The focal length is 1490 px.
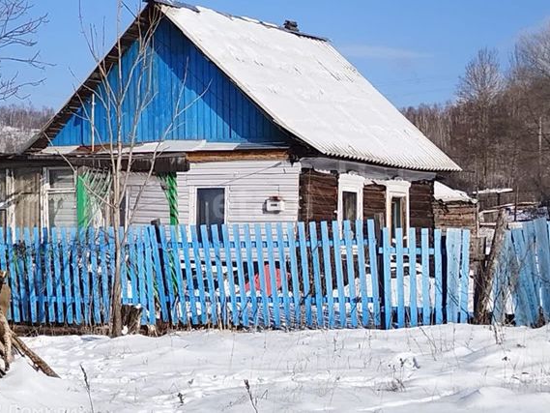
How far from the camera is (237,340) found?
15339mm

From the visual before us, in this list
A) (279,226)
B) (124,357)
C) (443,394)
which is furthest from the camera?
(279,226)

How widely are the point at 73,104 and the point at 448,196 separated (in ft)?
77.6

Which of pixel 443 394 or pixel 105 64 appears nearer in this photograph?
pixel 443 394

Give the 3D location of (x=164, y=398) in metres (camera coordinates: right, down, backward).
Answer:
(-0.83, 1.44, -11.19)

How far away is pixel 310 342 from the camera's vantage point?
585 inches

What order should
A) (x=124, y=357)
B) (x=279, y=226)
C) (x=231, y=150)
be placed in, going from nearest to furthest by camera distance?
1. (x=124, y=357)
2. (x=279, y=226)
3. (x=231, y=150)

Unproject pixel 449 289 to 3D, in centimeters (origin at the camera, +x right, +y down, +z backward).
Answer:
(190, 90, -1621)

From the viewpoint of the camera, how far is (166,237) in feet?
61.0

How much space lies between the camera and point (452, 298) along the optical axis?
53.1 feet

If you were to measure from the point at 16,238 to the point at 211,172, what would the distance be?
8639 millimetres

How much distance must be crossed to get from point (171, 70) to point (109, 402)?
62.8 feet

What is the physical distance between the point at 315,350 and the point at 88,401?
11.6 feet

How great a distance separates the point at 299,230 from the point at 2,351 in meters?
5.98

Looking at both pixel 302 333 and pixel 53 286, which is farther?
pixel 53 286

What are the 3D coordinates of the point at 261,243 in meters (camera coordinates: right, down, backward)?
(-0.16, 0.44, -17.67)

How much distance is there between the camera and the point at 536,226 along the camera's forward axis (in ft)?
51.2

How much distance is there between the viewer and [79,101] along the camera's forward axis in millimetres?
30990

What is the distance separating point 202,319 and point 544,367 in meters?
7.21

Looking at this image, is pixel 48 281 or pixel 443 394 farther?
pixel 48 281

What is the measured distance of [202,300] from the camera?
18.1 metres

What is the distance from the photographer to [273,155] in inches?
1090

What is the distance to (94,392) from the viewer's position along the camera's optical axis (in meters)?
11.9
